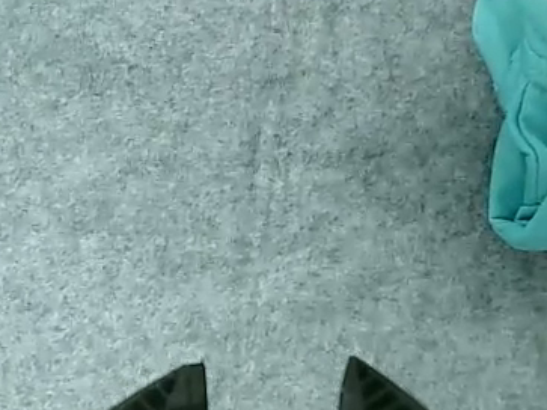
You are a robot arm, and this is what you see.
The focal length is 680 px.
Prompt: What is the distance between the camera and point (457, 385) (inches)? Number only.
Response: 9.4

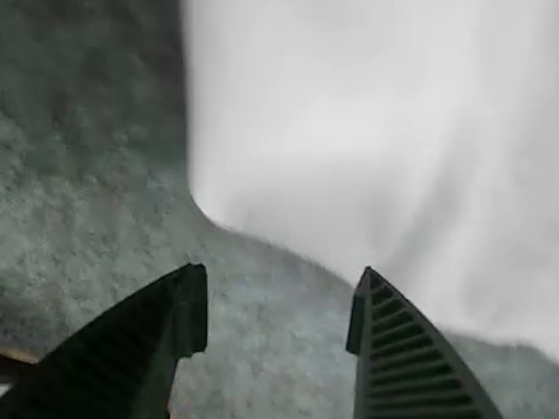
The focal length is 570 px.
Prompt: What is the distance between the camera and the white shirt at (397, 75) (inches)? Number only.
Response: 4.9

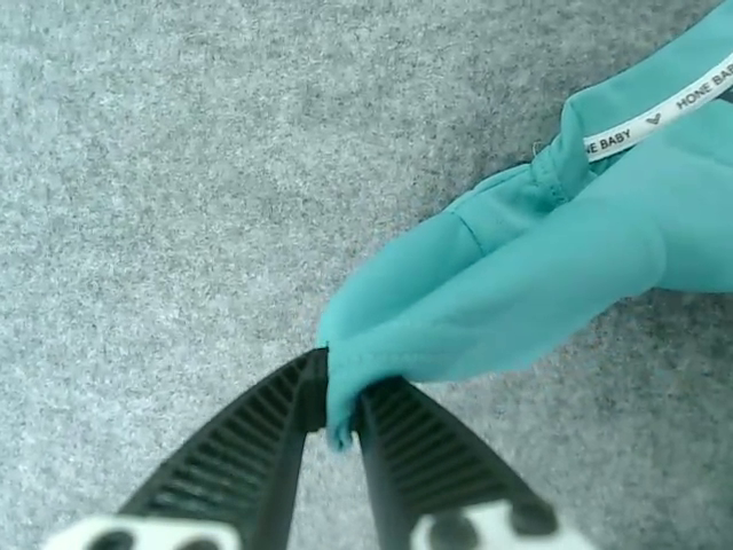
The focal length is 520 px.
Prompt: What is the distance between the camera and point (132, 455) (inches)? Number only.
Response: 9.7

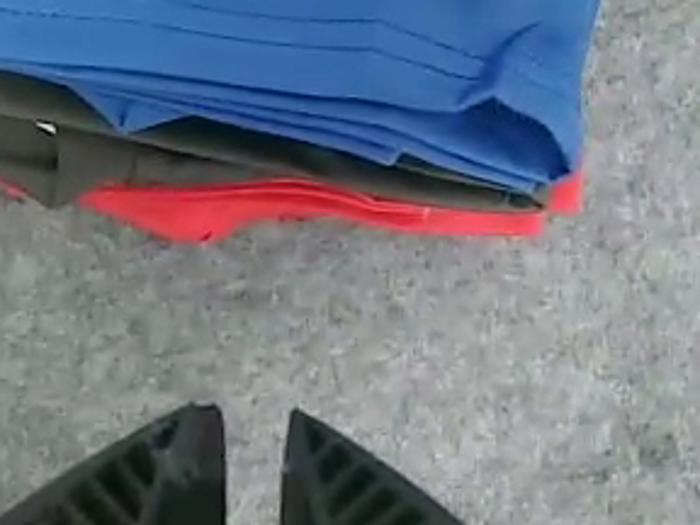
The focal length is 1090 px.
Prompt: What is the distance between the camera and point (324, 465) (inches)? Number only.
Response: 4.9

